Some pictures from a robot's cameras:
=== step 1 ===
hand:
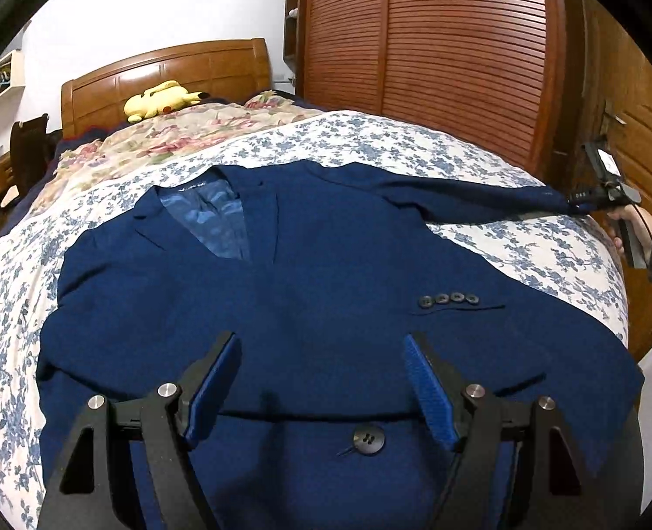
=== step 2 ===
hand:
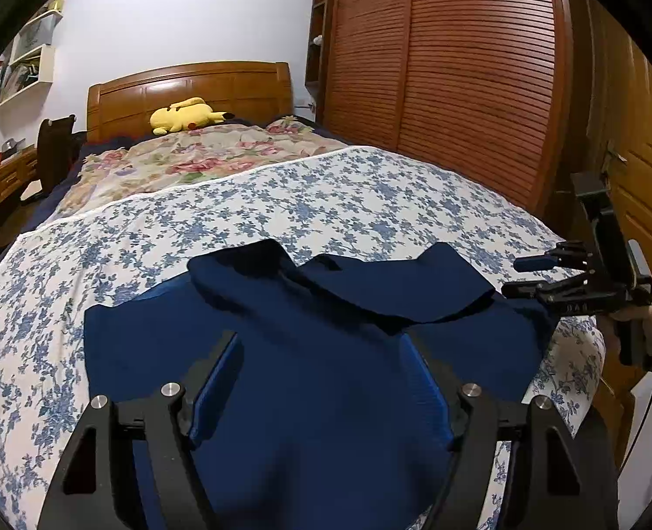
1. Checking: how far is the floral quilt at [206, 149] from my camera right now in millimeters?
1074 mm
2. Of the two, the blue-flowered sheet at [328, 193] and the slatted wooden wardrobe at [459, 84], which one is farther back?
The slatted wooden wardrobe
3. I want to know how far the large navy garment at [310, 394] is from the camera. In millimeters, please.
204 mm
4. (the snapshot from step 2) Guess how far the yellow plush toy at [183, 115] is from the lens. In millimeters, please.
1247 mm
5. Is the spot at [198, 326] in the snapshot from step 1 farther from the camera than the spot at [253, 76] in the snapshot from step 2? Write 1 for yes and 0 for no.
0
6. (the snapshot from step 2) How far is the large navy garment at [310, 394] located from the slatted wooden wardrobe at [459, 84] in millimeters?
1052 mm
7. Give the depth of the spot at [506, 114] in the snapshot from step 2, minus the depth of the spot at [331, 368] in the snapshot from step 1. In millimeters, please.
464 mm
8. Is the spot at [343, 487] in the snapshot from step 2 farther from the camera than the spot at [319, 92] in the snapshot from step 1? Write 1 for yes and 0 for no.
0
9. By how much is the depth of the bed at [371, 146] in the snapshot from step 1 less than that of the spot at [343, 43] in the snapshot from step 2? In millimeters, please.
636 mm
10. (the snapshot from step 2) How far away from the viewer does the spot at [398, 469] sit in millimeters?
151 mm
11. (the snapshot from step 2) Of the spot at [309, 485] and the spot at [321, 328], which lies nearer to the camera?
The spot at [309, 485]
